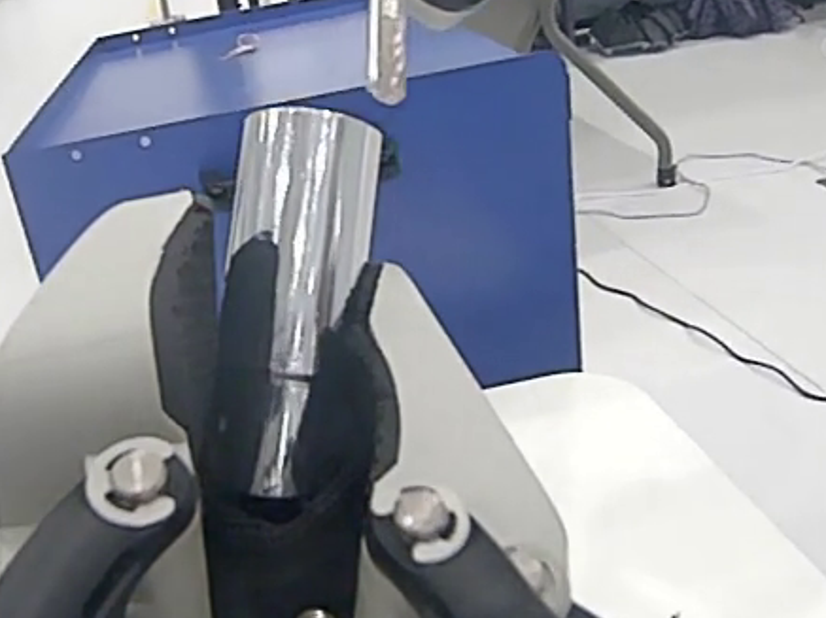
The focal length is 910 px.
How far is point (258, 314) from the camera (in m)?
0.121
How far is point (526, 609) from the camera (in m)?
0.080
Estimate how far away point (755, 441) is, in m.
1.507
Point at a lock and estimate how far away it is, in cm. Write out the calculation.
Position in the image: (297, 218)
Opposite edges: (268, 492), (315, 109)
Apparent size = sqrt((315 - 268)**2 + (492 - 109)**2) = 386 px
Real size ~ 5.3 cm
Depth = focal length * real size / apparent size = 910 * 5.3 / 386 = 12.5 cm
